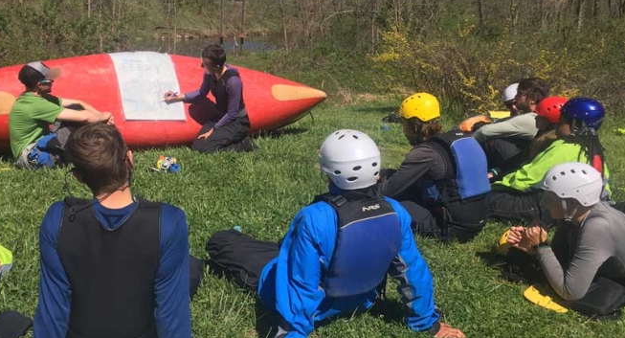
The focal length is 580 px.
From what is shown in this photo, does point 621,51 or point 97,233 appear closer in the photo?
point 97,233

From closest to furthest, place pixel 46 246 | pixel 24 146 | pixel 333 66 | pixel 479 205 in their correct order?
pixel 46 246 → pixel 479 205 → pixel 24 146 → pixel 333 66

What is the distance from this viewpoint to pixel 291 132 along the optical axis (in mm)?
8287

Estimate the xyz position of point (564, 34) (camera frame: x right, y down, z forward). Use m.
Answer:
(5.88, -3.14, 13.74)

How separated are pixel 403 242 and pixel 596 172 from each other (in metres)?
1.21

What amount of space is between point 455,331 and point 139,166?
3.69 metres

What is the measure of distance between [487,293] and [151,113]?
4.43 meters

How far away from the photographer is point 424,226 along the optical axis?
4.45 m

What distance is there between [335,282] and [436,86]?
8528 mm

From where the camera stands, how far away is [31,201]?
4.58 m

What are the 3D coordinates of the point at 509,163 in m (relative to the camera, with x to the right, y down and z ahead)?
(1.92, -0.06, 5.69)

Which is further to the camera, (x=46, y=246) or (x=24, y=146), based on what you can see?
(x=24, y=146)

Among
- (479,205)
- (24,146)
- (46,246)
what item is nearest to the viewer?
(46,246)

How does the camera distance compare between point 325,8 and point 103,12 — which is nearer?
point 103,12

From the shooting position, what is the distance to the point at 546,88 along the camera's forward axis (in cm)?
542

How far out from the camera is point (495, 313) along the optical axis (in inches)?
135

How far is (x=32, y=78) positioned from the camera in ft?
17.5

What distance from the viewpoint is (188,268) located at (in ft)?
7.43

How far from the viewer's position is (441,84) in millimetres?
10687

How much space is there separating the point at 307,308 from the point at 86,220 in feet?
3.77

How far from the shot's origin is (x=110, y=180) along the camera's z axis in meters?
2.02

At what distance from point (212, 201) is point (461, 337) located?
96.8 inches

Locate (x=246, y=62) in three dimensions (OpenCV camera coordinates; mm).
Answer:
(-2040, -3274, 17794)
